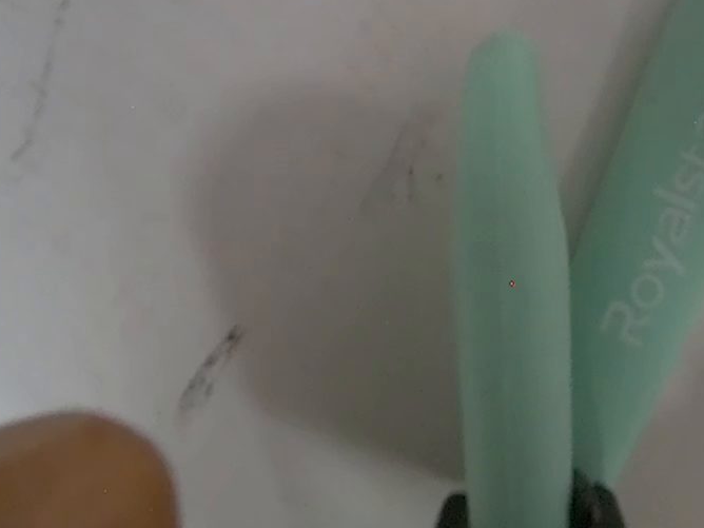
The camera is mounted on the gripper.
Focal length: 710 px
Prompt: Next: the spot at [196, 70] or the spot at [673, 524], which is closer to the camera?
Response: spot at [196, 70]

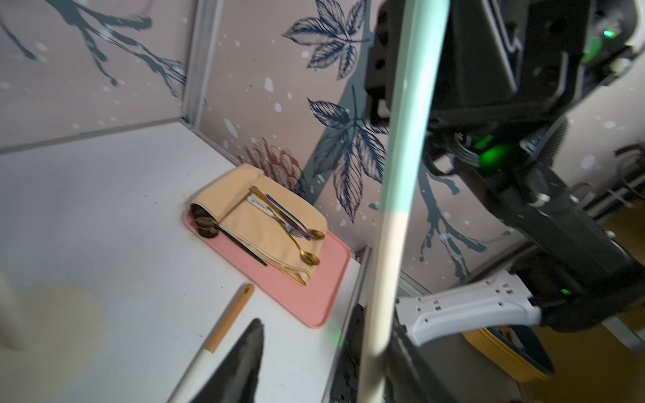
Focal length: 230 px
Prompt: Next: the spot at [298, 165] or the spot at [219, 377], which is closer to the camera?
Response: spot at [219, 377]

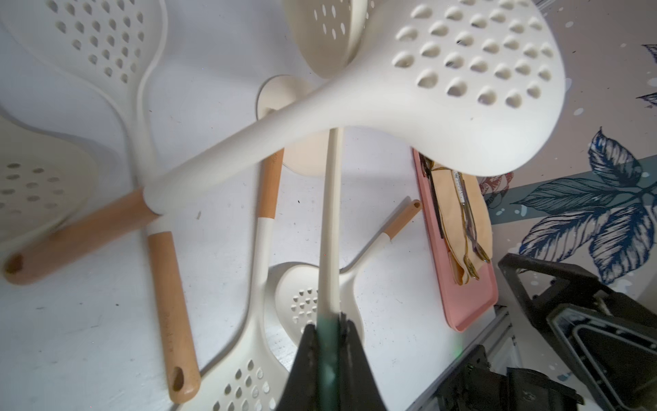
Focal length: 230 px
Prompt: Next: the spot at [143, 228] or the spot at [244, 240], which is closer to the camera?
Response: spot at [143, 228]

